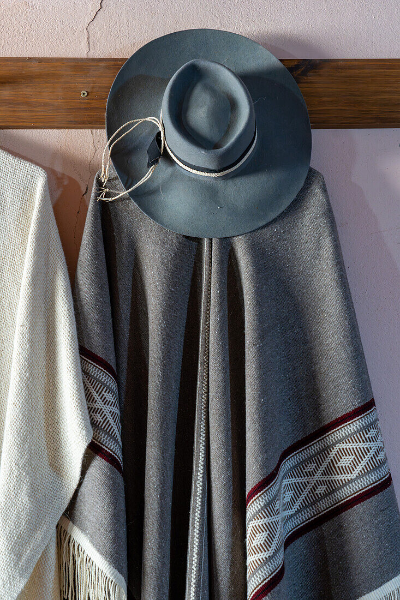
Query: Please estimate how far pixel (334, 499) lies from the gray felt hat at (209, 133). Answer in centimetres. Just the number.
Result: 69.6
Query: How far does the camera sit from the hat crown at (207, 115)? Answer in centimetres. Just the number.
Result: 114.5
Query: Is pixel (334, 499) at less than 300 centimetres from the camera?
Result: yes
